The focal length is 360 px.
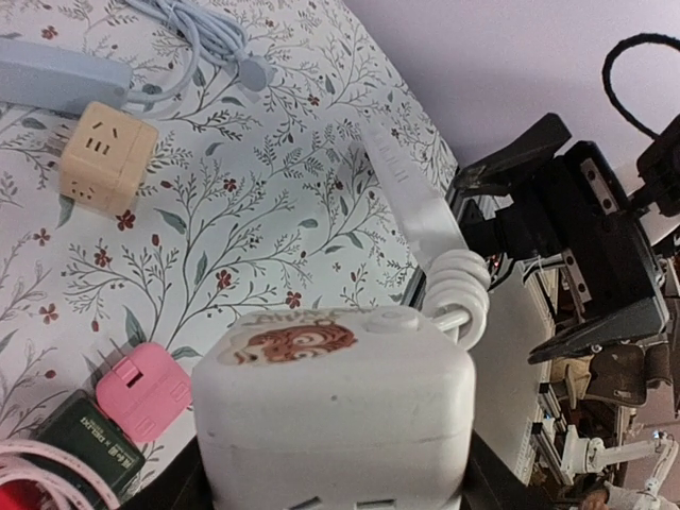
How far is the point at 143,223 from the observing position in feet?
0.848

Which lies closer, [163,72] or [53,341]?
[53,341]

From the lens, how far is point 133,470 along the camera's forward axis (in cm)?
16.2

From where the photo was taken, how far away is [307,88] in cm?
42.6

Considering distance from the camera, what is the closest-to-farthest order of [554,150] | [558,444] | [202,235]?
[554,150] < [202,235] < [558,444]

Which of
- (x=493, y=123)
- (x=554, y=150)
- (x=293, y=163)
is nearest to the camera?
(x=554, y=150)

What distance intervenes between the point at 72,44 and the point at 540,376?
1044mm

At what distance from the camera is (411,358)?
0.064 m

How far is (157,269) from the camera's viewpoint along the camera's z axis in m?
0.259

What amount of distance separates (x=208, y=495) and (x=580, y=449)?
3.678ft

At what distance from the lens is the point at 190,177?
0.295m

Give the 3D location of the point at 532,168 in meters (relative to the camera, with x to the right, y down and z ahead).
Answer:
(0.119, -0.049, 0.194)

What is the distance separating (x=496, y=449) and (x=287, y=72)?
699mm

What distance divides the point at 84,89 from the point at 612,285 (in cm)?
38.2

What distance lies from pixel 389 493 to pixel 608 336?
143 mm

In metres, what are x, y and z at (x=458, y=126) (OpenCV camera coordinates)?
(0.251, -0.254, 0.692)

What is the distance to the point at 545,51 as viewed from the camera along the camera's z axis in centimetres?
50.6

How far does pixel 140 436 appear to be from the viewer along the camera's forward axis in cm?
20.3

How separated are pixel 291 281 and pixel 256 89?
19.9cm

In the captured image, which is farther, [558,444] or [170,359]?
[558,444]

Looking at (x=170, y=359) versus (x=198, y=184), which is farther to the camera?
(x=198, y=184)

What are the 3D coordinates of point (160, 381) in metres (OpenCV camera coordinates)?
(-0.125, 0.094, 0.225)

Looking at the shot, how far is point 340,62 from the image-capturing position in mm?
490
